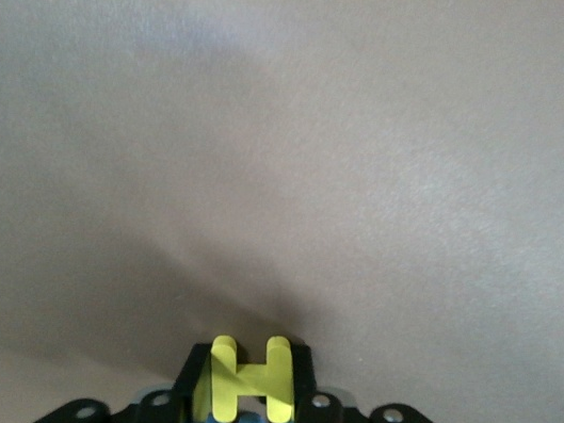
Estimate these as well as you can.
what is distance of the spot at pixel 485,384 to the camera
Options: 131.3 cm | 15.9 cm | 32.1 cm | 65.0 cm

15.9 cm

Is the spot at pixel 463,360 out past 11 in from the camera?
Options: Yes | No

No

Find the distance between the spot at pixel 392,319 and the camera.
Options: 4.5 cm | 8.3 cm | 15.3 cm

15.3 cm

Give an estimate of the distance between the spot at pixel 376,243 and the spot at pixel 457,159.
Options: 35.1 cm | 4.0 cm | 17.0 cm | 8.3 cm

4.0 cm

